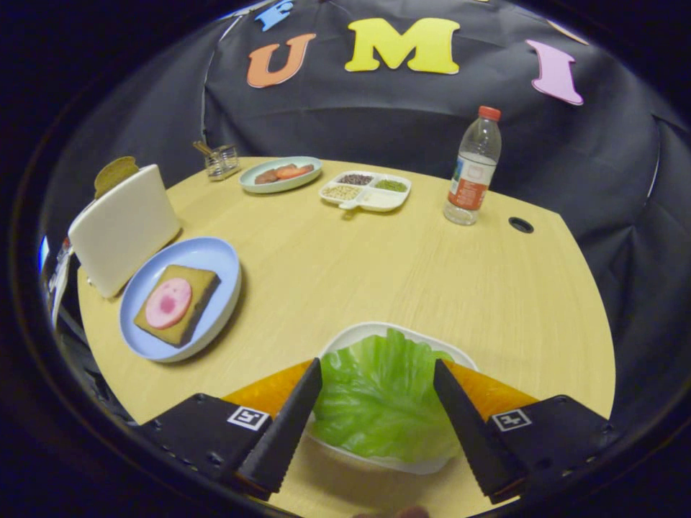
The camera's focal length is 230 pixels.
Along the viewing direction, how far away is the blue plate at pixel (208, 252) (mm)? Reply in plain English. From where the picture was taken, the blue plate at pixel (208, 252) is about 302 millimetres away.
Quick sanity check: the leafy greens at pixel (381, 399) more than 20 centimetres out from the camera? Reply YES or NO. NO.
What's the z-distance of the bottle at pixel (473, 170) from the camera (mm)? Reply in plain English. The depth of the bottle at pixel (473, 170) is 284 millimetres.
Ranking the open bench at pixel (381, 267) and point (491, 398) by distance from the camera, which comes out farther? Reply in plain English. Of the open bench at pixel (381, 267) and point (491, 398), the more remote from the camera is the open bench at pixel (381, 267).
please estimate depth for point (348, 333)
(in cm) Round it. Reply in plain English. The distance from the camera to point (348, 333) is 20 centimetres.
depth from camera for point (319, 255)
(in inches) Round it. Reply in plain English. In camera coordinates, point (319, 255) has a depth of 12 inches.
